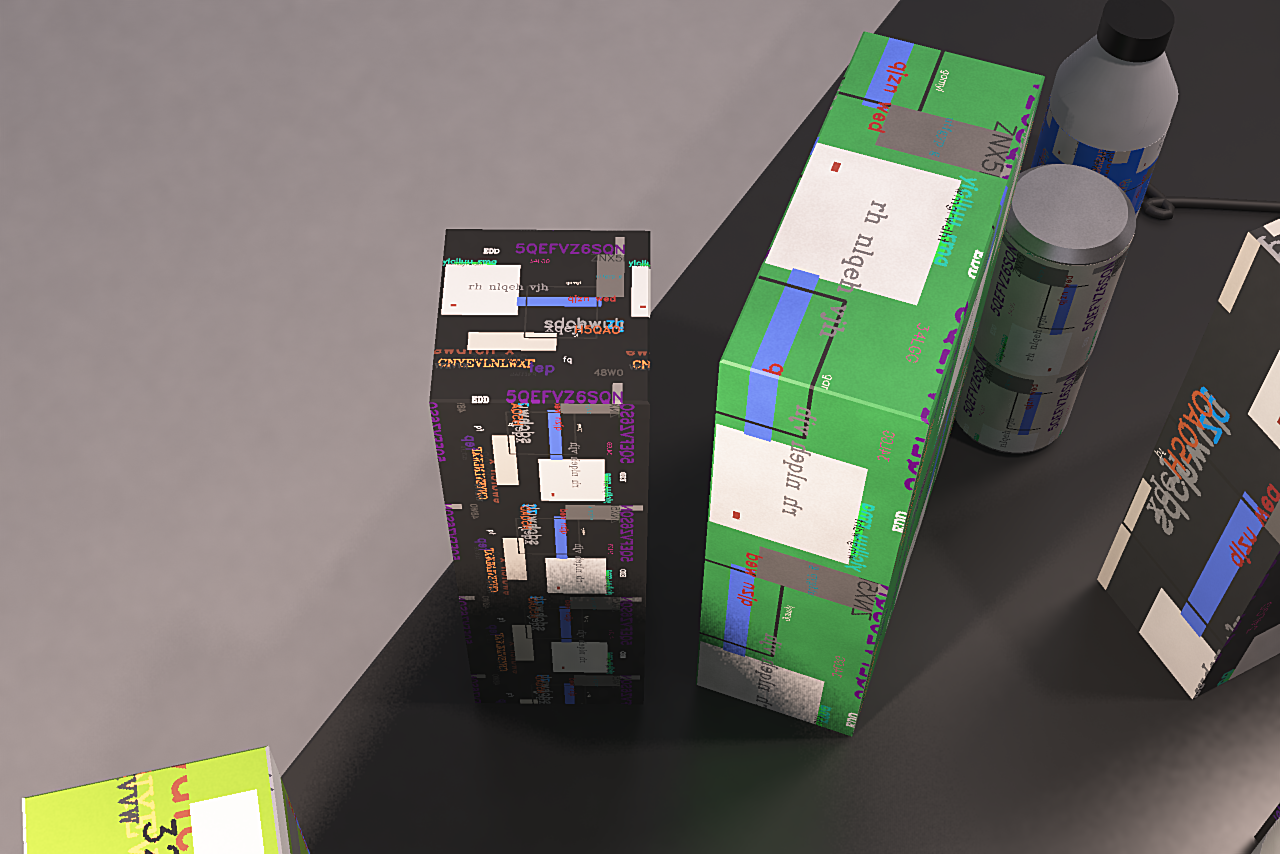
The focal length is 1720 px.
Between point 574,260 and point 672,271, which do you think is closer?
point 574,260

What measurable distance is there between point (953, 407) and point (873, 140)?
0.518 ft

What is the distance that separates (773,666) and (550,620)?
9.0cm

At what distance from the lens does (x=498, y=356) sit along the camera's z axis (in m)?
0.533

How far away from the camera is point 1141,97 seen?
744 millimetres

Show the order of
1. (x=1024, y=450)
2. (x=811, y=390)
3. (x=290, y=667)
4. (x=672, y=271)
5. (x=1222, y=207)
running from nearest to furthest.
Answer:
1. (x=811, y=390)
2. (x=1024, y=450)
3. (x=1222, y=207)
4. (x=290, y=667)
5. (x=672, y=271)

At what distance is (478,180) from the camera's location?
5.851ft

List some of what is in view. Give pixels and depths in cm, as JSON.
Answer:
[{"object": "can", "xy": [1044, 306], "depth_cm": 67.6}]

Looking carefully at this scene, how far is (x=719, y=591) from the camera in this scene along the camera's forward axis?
62.8cm

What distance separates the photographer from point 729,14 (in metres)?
1.938

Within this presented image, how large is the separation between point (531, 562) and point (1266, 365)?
25.6 cm

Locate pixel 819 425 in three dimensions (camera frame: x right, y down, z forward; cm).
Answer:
(5.5, 0.0, 52.8)

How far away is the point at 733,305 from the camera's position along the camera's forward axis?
0.810m

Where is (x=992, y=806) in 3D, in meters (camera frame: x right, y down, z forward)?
(0.136, 0.147, 0.664)

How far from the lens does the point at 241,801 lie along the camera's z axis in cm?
43.5

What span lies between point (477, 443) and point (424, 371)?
3.633 ft

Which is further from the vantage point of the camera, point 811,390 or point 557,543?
point 557,543

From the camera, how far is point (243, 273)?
170.6 centimetres
